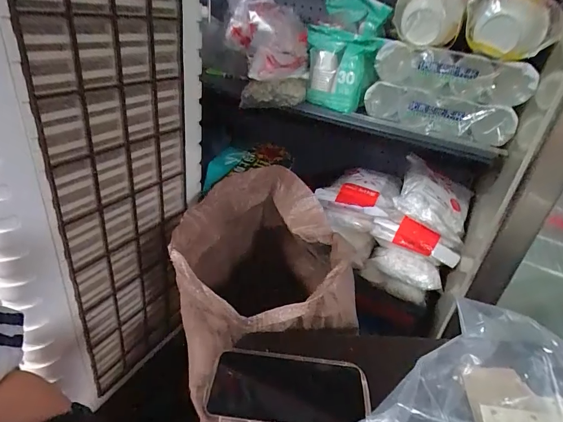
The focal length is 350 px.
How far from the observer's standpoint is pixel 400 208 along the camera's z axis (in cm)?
78.6

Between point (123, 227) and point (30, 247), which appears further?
point (123, 227)

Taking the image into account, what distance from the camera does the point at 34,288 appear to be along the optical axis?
1.691 feet

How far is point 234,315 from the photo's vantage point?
0.415 meters

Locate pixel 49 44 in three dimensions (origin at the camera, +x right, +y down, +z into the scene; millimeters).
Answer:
(-301, -215, 459)

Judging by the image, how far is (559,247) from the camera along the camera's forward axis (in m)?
0.671

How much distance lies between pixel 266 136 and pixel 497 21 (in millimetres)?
603

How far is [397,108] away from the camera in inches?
28.13

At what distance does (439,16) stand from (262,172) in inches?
17.33

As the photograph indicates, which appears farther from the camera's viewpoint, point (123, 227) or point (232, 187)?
point (232, 187)

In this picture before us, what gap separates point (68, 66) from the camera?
0.469 meters

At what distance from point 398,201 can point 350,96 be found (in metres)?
0.250

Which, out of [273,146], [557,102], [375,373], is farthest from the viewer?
[273,146]

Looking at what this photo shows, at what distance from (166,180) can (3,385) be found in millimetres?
456

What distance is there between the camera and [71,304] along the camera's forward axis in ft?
1.865

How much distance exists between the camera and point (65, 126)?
470 mm

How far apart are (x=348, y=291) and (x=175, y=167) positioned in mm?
417

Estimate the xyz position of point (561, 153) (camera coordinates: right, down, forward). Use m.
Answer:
(0.353, -0.073, 0.447)

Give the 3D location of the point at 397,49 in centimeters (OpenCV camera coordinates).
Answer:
(22.2, -30.7, 67.4)

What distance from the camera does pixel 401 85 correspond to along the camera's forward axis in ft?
2.287

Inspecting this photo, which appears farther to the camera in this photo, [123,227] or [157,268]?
[157,268]

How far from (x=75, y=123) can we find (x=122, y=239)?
0.742 ft

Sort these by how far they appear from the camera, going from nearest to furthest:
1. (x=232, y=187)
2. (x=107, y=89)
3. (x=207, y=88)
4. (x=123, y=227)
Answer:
(x=107, y=89), (x=123, y=227), (x=232, y=187), (x=207, y=88)
